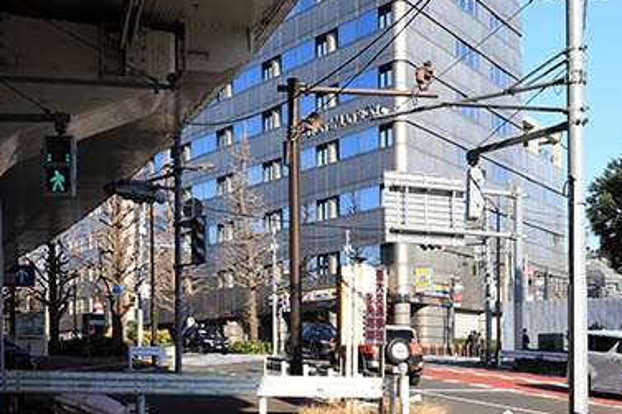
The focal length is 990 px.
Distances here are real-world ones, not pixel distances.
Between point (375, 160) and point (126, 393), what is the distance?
4389 cm

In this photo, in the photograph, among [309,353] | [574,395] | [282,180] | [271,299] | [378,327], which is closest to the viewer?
[574,395]

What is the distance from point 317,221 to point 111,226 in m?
19.8

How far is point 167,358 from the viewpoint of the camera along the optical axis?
40886 mm

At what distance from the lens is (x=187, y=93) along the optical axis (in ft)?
73.1

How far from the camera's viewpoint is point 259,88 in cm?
7302

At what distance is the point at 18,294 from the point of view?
243 ft

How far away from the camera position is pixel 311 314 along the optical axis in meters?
69.9

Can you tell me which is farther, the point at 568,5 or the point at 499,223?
the point at 499,223

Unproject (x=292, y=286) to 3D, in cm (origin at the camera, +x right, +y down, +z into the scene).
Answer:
(-41, 179, 2240)

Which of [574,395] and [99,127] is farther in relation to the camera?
[99,127]

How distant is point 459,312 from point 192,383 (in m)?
51.2

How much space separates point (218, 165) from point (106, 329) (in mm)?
19721

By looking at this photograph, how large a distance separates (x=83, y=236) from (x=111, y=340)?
34.6 ft

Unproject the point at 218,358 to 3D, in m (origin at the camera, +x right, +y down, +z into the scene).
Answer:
(-4.18, 6.88, 45.14)

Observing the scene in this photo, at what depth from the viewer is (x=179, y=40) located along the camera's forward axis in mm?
19714

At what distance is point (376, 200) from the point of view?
60.8 meters

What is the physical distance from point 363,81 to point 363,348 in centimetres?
3341

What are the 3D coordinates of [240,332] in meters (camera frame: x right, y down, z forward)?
(-5.43, 9.61, 76.29)

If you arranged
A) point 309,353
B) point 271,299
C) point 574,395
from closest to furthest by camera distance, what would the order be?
point 574,395 < point 309,353 < point 271,299

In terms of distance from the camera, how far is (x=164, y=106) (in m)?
23.1

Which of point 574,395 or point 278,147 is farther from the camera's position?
point 278,147

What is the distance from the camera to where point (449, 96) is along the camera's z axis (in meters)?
60.7
